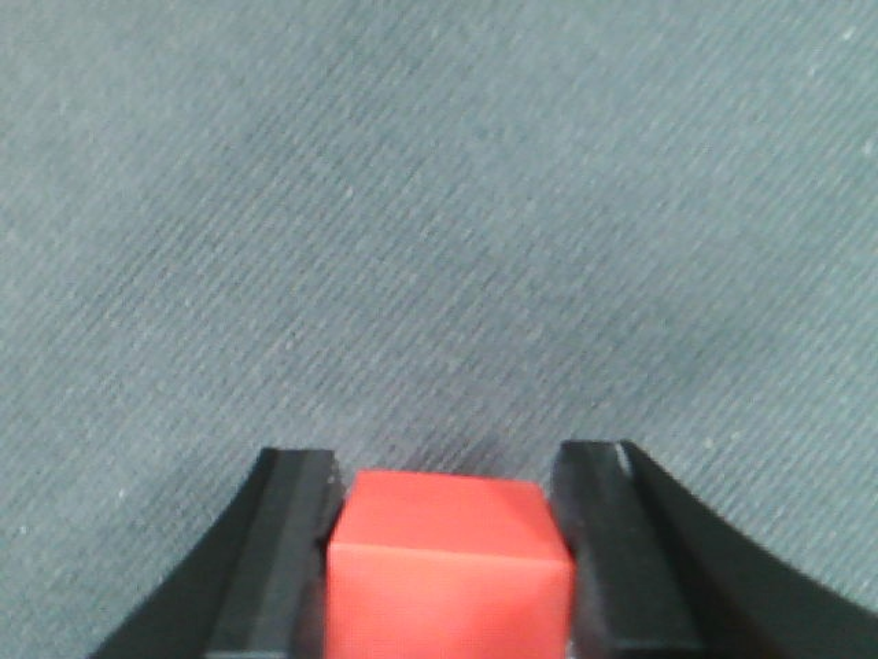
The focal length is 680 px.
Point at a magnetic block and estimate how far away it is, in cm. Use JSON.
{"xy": [449, 566], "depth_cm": 9.0}
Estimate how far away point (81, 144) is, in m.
0.141
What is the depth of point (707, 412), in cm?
14.2
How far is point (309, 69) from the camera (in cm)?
14.3
